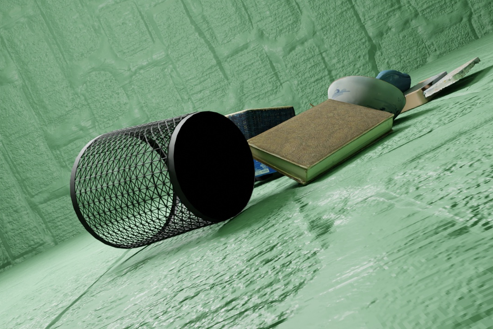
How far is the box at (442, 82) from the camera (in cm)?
92.4
